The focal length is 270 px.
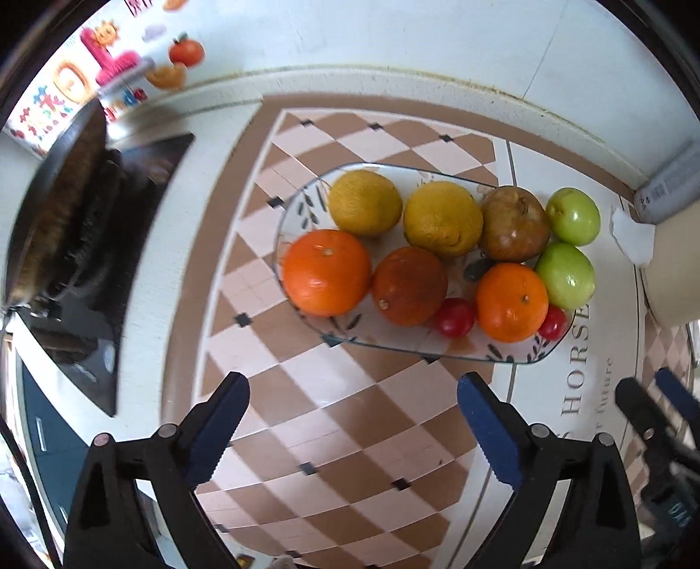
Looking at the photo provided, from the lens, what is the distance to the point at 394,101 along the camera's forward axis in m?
0.27

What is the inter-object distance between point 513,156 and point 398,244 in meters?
0.20

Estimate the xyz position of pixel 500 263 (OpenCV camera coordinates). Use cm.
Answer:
(11.5, -2.6, 18.5)

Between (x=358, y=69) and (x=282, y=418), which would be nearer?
(x=282, y=418)

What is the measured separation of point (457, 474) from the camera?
19.0 centimetres

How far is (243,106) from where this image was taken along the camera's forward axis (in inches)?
11.44

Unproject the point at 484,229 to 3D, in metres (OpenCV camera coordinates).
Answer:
(0.103, -0.053, 0.186)

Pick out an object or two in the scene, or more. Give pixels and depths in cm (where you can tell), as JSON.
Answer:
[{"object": "beige container", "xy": [674, 272]}, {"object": "glass plate", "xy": [302, 206]}, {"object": "brown apple", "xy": [515, 223], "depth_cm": 16.7}, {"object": "dark pan", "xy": [53, 210]}]

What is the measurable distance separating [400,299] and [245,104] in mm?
358

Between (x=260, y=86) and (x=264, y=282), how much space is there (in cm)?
28.0

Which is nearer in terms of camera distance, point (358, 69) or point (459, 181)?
point (459, 181)

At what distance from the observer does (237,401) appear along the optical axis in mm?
99

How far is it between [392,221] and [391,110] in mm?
188

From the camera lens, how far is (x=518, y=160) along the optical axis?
249 mm

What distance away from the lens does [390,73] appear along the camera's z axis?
0.23m

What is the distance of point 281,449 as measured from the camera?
204 mm

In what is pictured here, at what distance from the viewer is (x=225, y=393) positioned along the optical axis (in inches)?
3.62

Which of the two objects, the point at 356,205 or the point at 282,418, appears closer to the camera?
the point at 356,205
